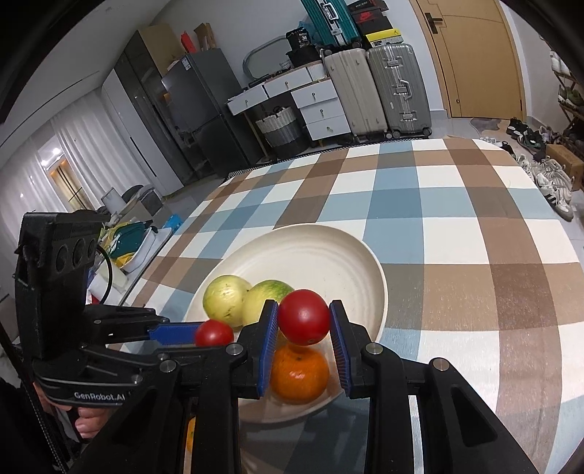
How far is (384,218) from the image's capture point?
0.241 m

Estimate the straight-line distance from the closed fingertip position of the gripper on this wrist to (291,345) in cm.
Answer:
2.7

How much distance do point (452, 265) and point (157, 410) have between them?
0.217 m

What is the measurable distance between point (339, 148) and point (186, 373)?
180.8cm

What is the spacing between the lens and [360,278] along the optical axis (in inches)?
7.40

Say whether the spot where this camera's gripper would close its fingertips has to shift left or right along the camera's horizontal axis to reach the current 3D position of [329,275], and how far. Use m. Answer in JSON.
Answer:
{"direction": "right", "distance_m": 0.024}

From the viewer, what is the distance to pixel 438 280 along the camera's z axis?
16.3cm

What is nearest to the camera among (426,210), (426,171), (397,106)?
(426,210)

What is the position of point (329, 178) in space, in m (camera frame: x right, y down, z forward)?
(0.045, -0.126, 0.360)

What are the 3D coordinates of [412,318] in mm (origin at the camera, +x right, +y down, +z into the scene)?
(84, 50, 152)

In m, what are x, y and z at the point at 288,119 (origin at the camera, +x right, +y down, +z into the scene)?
(-0.121, -1.131, 1.652)

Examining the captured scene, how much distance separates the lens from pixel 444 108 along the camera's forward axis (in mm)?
1388

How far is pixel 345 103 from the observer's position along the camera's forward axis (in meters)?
1.364

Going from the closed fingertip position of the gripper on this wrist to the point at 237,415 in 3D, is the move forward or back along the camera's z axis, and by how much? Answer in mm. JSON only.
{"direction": "back", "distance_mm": 76}

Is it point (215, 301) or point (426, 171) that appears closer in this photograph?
point (215, 301)

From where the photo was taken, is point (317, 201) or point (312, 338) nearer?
point (312, 338)

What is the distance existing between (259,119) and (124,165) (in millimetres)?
2372

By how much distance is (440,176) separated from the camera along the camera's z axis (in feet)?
0.843

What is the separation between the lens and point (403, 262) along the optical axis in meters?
0.191

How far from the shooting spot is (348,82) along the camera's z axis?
4.001 feet

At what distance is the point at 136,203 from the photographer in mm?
1122

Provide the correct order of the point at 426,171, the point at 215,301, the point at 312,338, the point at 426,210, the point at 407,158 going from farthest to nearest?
the point at 407,158
the point at 426,171
the point at 426,210
the point at 215,301
the point at 312,338

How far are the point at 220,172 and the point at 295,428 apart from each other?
8.275 feet

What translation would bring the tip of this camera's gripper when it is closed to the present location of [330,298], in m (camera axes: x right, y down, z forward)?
(0.023, 0.002, 0.060)

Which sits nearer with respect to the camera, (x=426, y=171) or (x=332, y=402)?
(x=332, y=402)

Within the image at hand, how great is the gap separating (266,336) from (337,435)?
9.8cm

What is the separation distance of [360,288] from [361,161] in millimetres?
269
